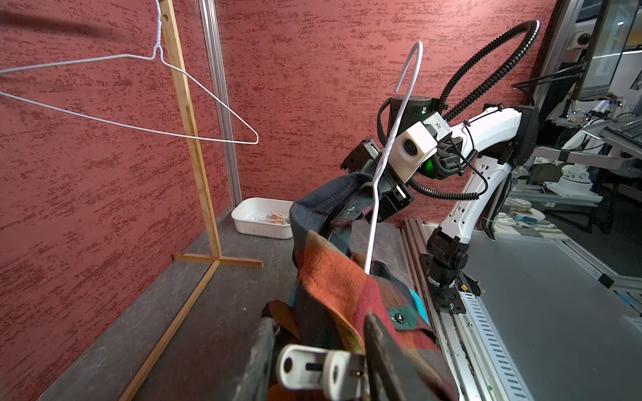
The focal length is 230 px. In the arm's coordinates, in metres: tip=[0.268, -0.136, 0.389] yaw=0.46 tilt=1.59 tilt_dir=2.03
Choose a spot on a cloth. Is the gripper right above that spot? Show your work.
Cloth: pixel (337, 294)
Spot straight below the gripper: below the image
Error right in the image ≈ 0.010 m
Error up in the image ≈ 0.020 m
Image right, in the arm's axes = (cos(yaw), sin(yaw)) = (cos(0.46), sin(0.46)) = (0.896, 0.444)
Image up, in the arm's axes = (-sin(yaw), cos(yaw)) = (-0.444, 0.896)
Move = error right × image right + error up × image up = 0.010 × (0.896, 0.444) + 0.020 × (-0.444, 0.896) = (0.000, 0.022) m
Target = tip + move = (0.268, -0.136) + (0.000, 0.022) = (0.268, -0.114) m
Length of the move = √(0.000² + 0.022²) = 0.022 m
Lined up (within 0.02 m)? 0.022 ≥ 0.02, so no
